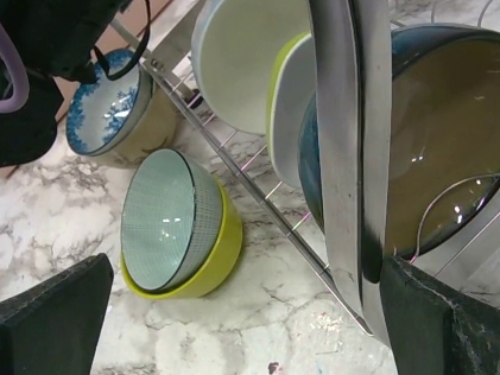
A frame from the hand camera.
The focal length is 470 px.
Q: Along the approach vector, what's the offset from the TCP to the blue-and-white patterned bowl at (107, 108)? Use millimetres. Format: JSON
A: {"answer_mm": 329}
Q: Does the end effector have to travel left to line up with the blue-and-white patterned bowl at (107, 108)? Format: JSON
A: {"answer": true}
